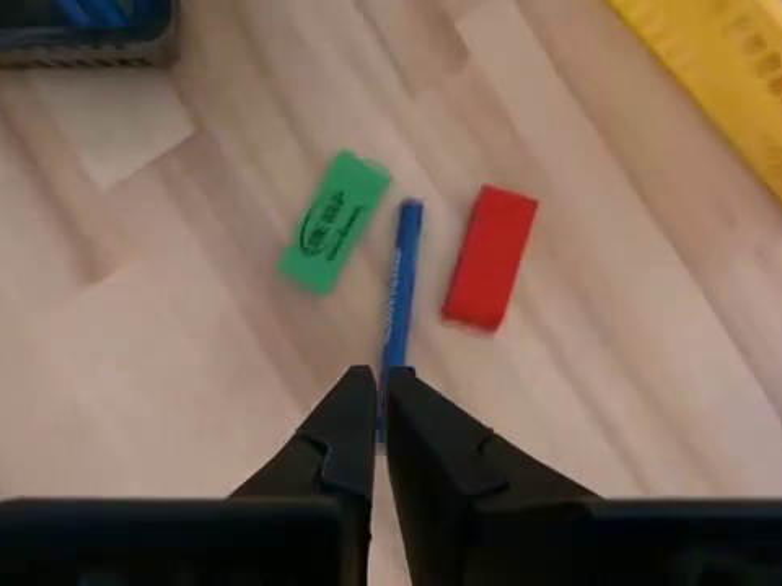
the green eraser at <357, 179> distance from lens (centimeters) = 18.4
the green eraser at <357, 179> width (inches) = 0.8
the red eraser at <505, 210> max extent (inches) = 1.9
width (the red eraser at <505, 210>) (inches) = 0.8
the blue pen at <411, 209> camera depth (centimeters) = 18.5
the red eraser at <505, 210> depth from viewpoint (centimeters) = 18.3
